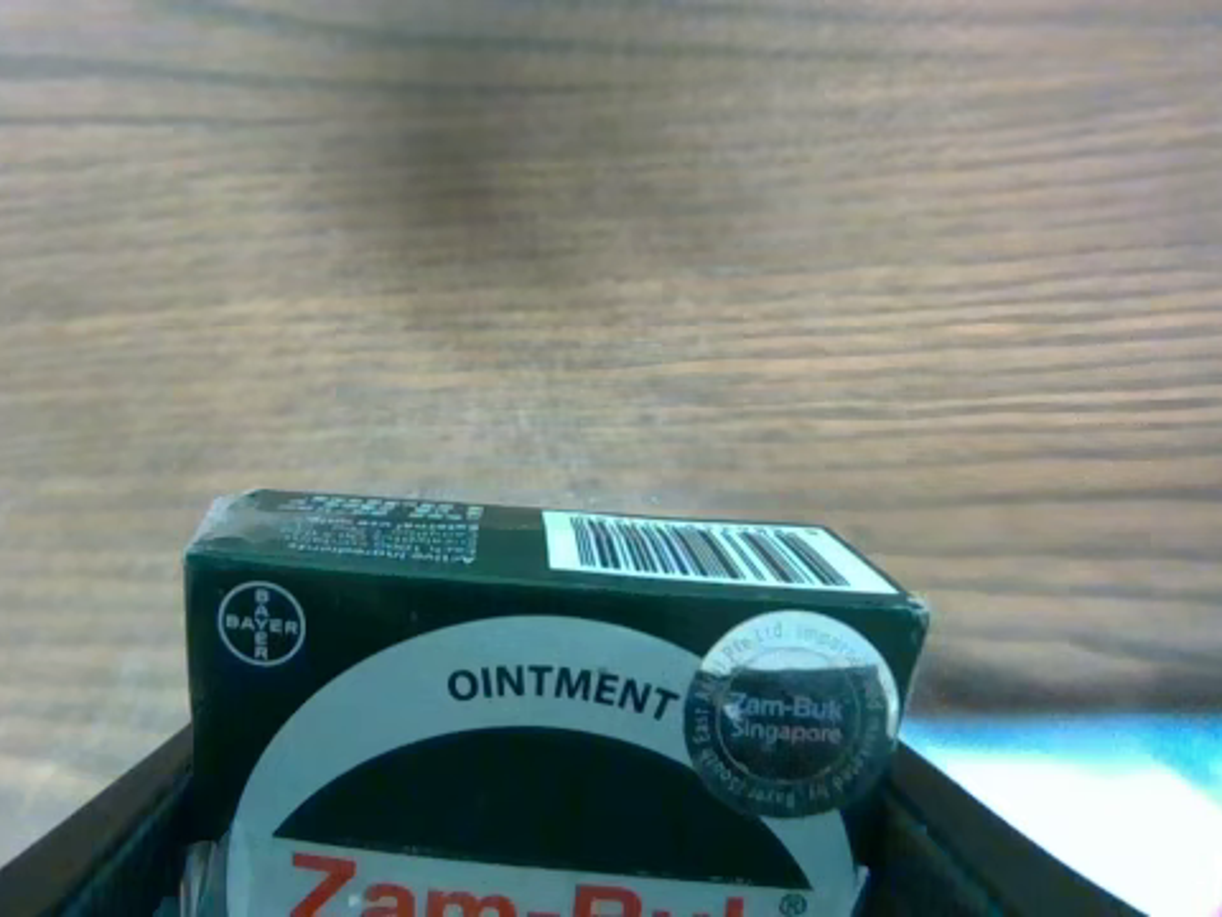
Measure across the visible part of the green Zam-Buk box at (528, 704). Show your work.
Physical size ~ 5.8 cm
Edge pixels: (192, 704), (902, 704)
Size in the image = 902 - 192 = 710 px
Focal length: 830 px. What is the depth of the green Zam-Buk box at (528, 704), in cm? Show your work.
Distance = focal length * physical size / size in the image = 830 * 5.8 / 710 = 6.8 cm
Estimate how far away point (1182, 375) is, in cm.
24.1
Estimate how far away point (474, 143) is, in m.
0.240
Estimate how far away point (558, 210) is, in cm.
24.1
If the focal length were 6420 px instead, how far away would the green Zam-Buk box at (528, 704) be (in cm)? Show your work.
Distance = focal length * physical size / size in the image = 6420 * 5.8 / 710 = 52.4 cm
